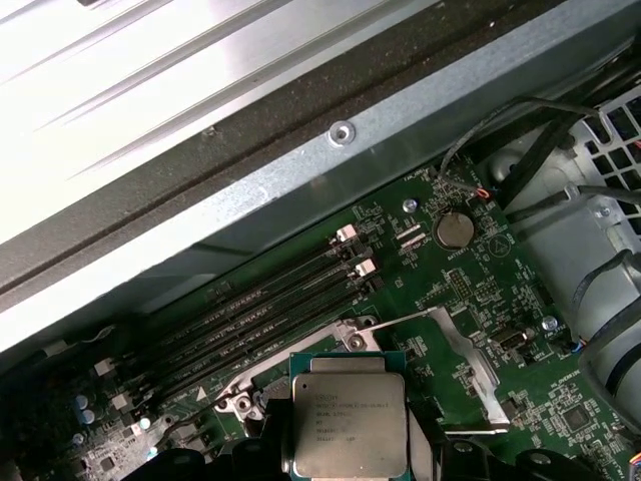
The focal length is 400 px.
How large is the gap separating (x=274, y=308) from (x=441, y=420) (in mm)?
111

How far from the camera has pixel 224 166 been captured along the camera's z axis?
3.01 inches

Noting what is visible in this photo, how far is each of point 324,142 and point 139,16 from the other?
0.814ft

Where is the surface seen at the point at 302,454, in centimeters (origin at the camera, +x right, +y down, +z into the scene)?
(-0.6, 7.2, 13.6)

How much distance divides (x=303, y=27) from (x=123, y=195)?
0.219 meters

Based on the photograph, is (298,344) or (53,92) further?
(53,92)

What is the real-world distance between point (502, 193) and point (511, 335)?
3.24 inches

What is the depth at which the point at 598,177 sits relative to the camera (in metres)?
0.229

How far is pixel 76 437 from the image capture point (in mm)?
222

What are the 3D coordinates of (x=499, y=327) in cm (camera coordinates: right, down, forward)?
(9.9, 4.5, 21.8)

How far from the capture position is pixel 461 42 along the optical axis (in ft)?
0.251

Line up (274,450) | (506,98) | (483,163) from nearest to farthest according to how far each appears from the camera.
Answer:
(274,450) < (506,98) < (483,163)

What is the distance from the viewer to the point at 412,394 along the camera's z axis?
21.7 centimetres

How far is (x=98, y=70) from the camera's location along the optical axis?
25.3cm

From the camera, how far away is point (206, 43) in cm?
25.2

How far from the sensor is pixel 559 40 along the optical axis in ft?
0.252

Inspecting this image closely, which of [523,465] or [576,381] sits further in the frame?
[576,381]

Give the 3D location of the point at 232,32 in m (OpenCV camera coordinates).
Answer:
(-0.056, -0.137, 0.252)

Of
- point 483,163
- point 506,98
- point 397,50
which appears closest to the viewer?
point 397,50

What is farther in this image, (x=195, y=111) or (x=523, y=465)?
(x=195, y=111)

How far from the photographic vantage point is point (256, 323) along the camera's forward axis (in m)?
0.223

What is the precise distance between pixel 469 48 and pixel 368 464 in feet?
0.418

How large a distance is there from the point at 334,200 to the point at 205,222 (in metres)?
0.130
